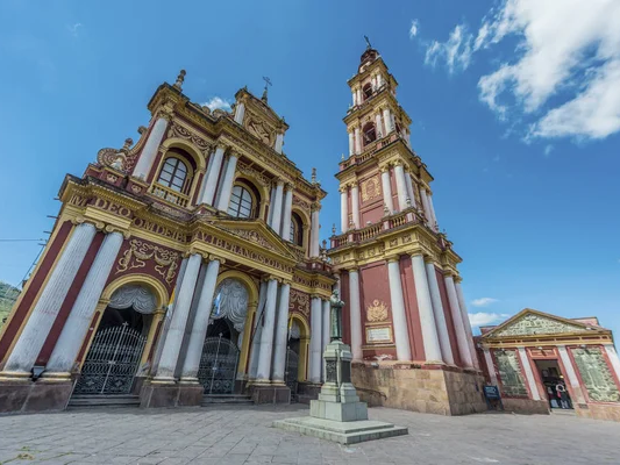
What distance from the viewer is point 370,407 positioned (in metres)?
11.7

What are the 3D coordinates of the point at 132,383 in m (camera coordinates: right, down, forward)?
(-5.48, 4.63, 8.47)

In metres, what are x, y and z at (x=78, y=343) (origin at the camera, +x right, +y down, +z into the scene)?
(-6.26, 3.00, 7.41)

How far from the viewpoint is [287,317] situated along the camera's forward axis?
41.4ft

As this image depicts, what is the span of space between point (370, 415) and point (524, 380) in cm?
1564

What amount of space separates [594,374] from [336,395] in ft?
64.4

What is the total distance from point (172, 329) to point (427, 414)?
937cm

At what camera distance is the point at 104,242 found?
8523 mm

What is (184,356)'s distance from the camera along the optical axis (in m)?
9.16

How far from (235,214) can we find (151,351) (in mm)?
7067

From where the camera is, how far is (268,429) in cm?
562

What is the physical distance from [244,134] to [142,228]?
7.19 m

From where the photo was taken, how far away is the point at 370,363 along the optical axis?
12.8 meters

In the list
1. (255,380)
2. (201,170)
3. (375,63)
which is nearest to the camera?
(255,380)

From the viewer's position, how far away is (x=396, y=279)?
13.3 m

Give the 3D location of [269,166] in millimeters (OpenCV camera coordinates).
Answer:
(-2226, -3608, 15193)

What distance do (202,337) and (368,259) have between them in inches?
358

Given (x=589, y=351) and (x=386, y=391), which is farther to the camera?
(x=589, y=351)

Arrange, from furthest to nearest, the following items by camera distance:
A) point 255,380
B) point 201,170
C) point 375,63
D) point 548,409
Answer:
point 375,63, point 548,409, point 201,170, point 255,380

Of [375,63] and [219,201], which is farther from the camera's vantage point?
[375,63]

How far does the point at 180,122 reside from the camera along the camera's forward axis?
12538mm

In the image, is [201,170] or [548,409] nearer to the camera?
[201,170]

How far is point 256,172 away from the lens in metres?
15.0
